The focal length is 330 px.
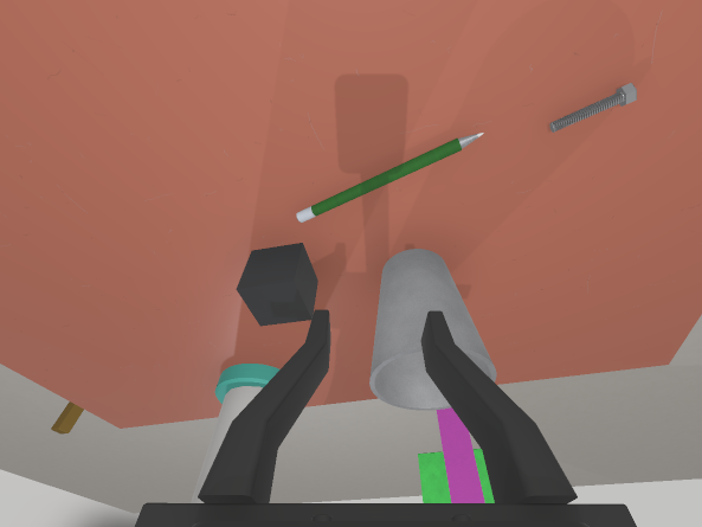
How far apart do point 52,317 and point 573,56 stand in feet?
1.483

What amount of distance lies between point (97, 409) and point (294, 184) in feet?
1.492

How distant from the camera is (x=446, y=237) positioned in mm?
241

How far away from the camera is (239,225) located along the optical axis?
240 mm

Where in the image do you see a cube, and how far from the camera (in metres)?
(279,284), 0.220 metres

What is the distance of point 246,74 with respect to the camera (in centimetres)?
17.4

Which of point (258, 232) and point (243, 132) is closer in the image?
point (243, 132)

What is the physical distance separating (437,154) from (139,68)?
166mm

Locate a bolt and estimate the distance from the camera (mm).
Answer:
[597, 107], 171 mm

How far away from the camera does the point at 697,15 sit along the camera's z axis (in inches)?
5.88

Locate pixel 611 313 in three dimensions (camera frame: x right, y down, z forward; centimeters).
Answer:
(23.7, 4.5, 29.1)

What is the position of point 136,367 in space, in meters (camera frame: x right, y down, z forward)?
(-0.240, 0.117, 0.376)

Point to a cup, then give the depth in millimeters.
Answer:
(403, 323), 191 millimeters

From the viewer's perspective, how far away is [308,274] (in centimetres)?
25.1

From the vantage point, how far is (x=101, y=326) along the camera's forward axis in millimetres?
326

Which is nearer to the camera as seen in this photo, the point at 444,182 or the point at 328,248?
the point at 444,182

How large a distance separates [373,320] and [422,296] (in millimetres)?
111

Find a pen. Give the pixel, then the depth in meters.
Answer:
[387, 177], 0.202 meters

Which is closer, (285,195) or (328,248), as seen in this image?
(285,195)

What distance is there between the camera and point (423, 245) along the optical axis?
0.809ft

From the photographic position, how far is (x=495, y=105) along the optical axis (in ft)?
0.588
